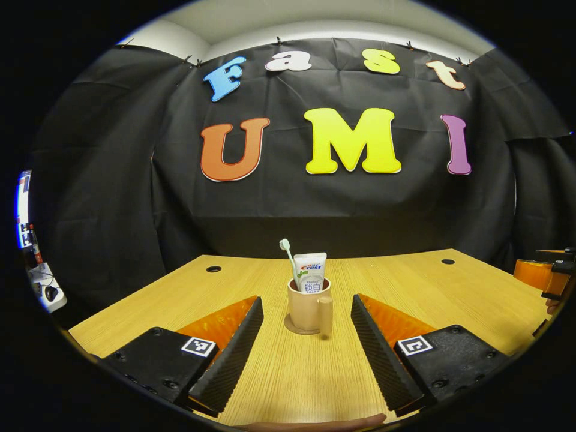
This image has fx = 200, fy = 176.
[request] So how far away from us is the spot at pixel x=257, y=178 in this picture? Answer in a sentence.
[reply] The camera is separated from the spot at pixel x=257, y=178 by 0.656 m.
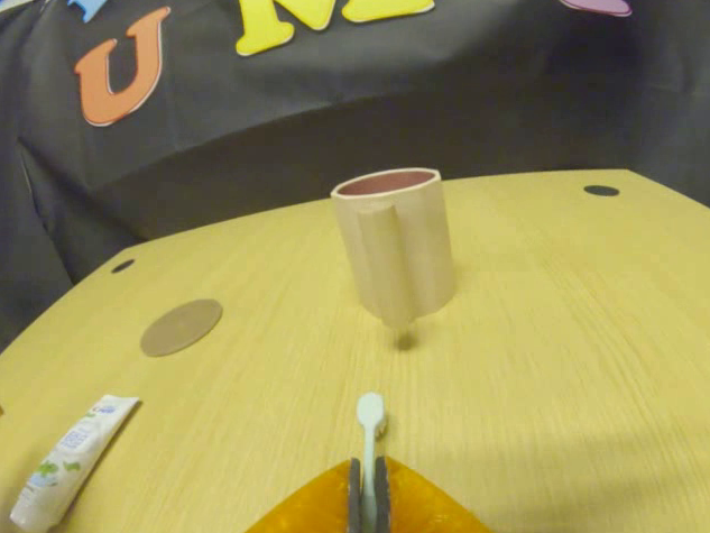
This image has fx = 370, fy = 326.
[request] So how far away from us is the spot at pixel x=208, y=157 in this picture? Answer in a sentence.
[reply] The camera is separated from the spot at pixel x=208, y=157 by 0.601 m.
